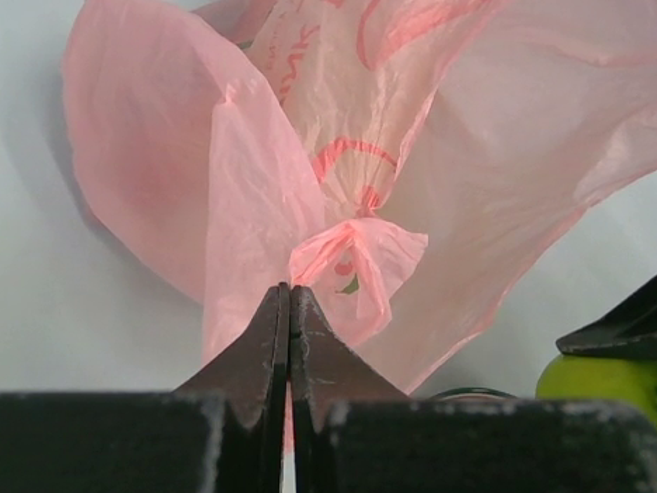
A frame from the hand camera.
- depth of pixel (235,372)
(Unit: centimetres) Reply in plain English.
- Seen from the camera, pixel (235,372) lies at a depth of 9.2 cm.
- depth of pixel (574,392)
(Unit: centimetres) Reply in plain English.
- Seen from the camera, pixel (574,392) lies at a depth of 31.7 cm.
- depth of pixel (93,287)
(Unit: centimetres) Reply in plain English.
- Seen from the camera, pixel (93,287) lies at a depth of 36.4 cm.
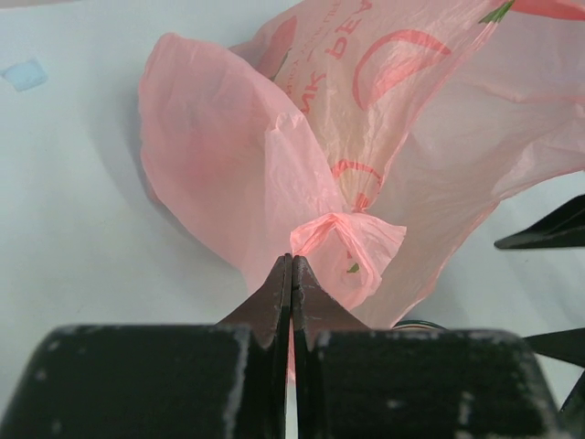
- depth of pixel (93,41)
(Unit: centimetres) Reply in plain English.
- Seen from the camera, pixel (93,41) lies at a depth of 38.8 cm.
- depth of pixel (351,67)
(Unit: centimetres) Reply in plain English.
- Seen from the camera, pixel (351,67) lies at a depth of 27.5 cm.
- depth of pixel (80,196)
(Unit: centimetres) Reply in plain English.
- Seen from the camera, pixel (80,196) lies at a depth of 33.4 cm.
